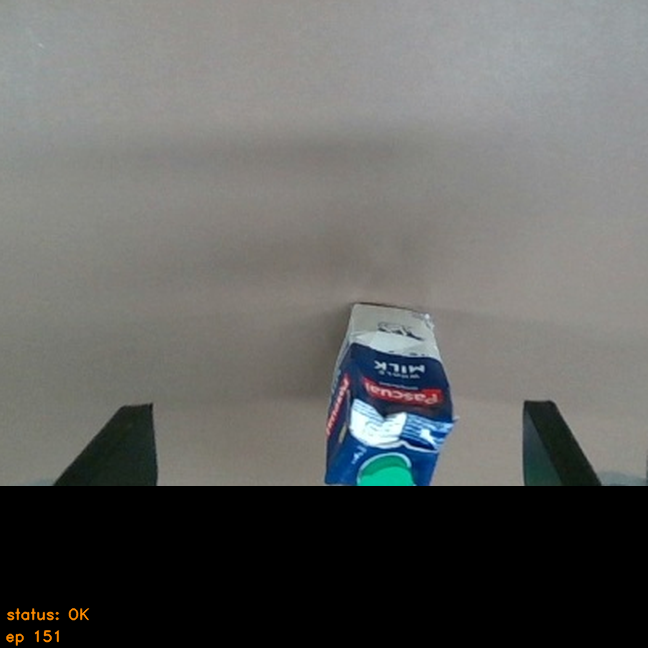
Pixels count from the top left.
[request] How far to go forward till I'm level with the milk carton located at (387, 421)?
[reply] 18.7 cm.
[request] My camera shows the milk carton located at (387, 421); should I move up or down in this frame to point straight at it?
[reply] Down.
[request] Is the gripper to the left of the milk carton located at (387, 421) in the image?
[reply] Yes.
